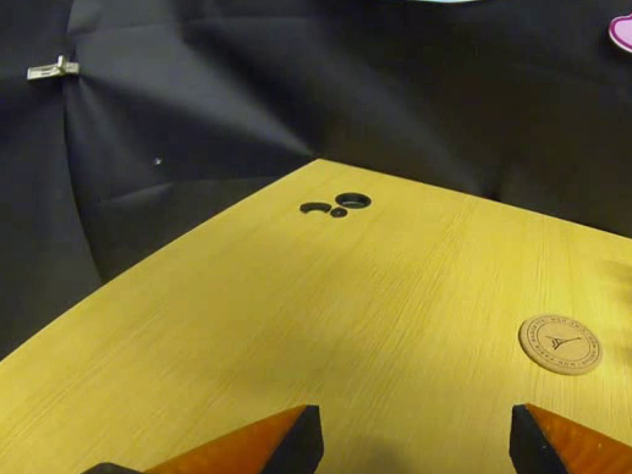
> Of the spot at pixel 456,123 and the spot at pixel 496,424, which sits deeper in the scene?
Measured from the camera, the farther of the spot at pixel 456,123 and the spot at pixel 496,424 is the spot at pixel 456,123.
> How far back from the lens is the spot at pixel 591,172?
From where the picture was taken, the spot at pixel 591,172 is about 0.473m away.
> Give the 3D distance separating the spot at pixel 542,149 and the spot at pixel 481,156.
A string stretched from the spot at pixel 542,149 to the spot at pixel 481,156 would measure 0.097m.
